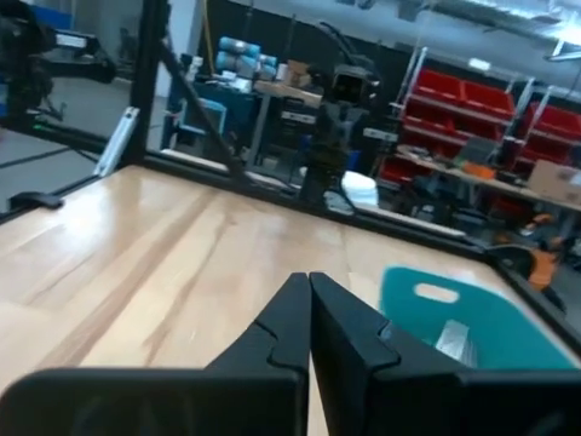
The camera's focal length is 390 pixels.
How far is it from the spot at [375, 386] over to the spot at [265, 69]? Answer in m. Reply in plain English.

Looks like 3.03 m.

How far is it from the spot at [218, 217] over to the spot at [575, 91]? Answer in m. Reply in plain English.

Looks like 5.11 m.

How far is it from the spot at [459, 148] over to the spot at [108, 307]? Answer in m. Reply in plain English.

Looks like 3.90 m.

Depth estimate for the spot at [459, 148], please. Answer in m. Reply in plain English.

3.77 m or so.

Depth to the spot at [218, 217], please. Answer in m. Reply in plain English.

Looks like 0.62 m.

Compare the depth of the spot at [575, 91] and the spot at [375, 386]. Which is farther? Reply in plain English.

It's the spot at [575, 91].

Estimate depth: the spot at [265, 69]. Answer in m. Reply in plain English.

It's 2.87 m away.

